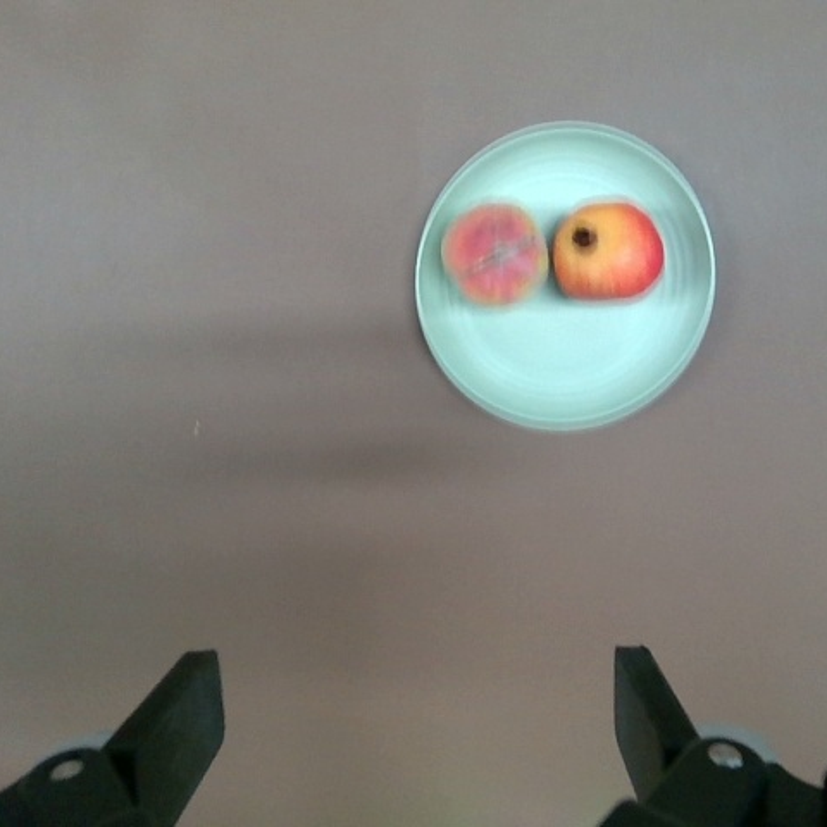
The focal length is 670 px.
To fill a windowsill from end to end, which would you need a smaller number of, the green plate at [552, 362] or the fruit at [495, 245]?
the green plate
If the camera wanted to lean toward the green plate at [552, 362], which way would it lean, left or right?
right
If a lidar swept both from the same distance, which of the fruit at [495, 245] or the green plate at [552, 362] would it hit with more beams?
the green plate
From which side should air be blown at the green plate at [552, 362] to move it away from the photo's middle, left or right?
left
